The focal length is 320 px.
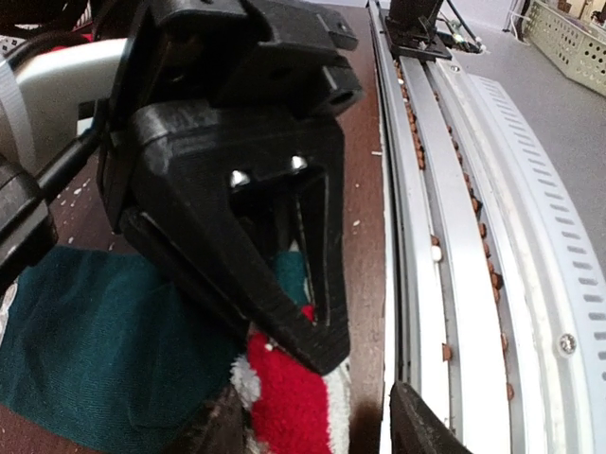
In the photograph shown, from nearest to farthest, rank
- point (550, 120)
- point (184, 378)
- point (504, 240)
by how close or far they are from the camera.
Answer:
1. point (184, 378)
2. point (504, 240)
3. point (550, 120)

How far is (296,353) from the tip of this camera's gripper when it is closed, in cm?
2.2

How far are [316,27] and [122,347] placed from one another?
5.16 inches

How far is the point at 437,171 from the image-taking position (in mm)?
180

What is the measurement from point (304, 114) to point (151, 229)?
0.184 feet

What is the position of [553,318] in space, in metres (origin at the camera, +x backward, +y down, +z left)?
(-0.120, 0.040, -0.116)

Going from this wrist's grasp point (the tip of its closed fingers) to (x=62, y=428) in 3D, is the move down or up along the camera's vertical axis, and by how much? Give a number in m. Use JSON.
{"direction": "down", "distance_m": 0.024}

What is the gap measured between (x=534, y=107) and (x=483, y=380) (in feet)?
0.931

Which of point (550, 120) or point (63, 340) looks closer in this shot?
point (63, 340)

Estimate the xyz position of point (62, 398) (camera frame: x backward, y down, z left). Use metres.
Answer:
(-0.091, 0.066, 0.102)

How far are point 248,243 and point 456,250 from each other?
0.112 m

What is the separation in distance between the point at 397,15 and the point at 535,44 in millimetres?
345

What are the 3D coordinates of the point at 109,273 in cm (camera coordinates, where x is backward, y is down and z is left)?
(-12.8, 1.8, 9.5)

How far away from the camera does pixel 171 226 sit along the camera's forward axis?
0.069 meters

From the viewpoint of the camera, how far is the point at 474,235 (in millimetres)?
152

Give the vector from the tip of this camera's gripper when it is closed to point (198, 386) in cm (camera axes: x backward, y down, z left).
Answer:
(-0.9, 0.2, 4.2)

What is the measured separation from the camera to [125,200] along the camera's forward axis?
79 millimetres

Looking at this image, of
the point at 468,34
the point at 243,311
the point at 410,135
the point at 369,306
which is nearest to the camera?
the point at 243,311

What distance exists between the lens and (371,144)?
193 millimetres

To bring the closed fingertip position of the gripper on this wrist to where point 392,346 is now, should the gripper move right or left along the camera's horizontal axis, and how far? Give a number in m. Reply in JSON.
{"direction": "right", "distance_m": 0.031}

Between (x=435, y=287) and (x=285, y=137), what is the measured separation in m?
0.095

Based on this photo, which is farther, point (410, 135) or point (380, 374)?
point (410, 135)

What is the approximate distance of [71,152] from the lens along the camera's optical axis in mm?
68

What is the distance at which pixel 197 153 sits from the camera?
65 millimetres

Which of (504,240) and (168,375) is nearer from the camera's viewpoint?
(168,375)

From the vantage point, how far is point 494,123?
218 millimetres

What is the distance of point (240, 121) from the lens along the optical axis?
74mm
